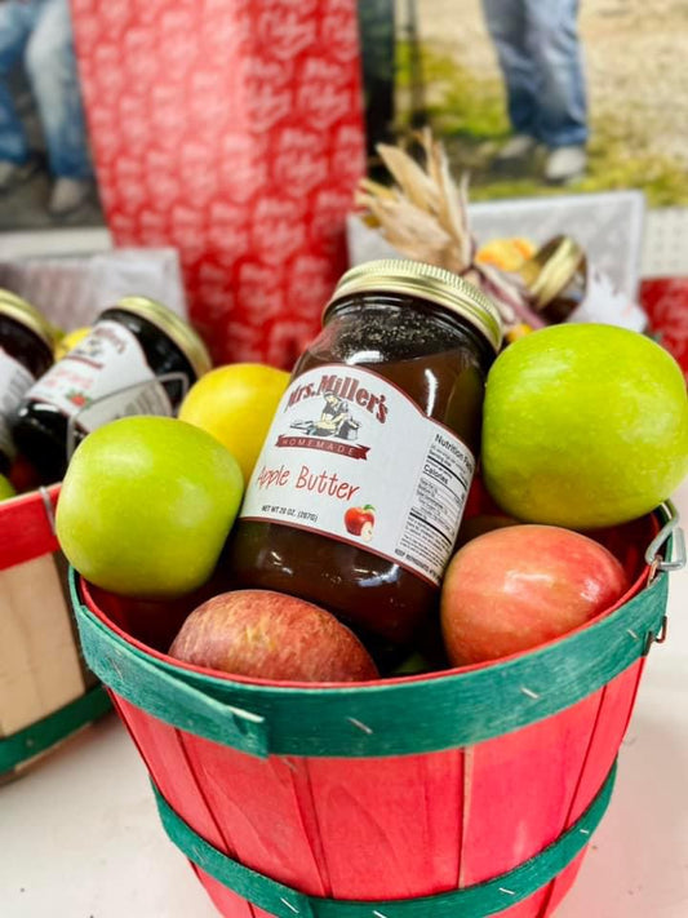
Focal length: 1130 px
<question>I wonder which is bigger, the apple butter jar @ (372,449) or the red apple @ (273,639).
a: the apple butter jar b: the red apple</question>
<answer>a</answer>
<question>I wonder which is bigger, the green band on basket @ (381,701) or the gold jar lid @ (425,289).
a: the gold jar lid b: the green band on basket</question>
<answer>b</answer>
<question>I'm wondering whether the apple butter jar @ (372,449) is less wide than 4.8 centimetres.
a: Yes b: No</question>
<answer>b</answer>
